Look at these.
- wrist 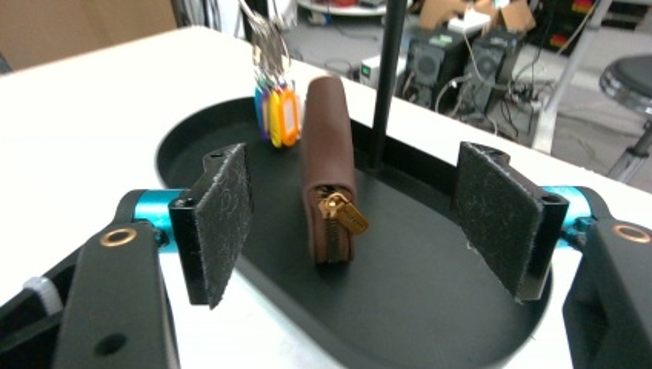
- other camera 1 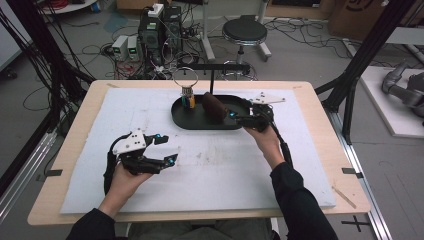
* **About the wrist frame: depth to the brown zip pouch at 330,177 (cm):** 15.2
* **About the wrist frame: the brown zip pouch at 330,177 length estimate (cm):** 11.4
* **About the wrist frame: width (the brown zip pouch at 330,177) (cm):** 2.5
